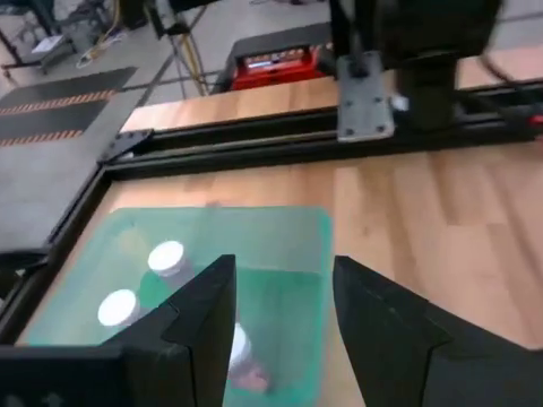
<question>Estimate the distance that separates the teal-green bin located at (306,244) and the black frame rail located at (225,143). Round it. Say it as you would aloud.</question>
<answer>Eight inches</answer>
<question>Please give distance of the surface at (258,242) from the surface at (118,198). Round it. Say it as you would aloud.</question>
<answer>Eight inches</answer>
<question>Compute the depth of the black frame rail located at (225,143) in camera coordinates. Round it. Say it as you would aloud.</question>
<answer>Seventeen inches</answer>
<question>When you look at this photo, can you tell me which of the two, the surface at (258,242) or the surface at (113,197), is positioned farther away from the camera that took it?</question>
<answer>The surface at (113,197)</answer>
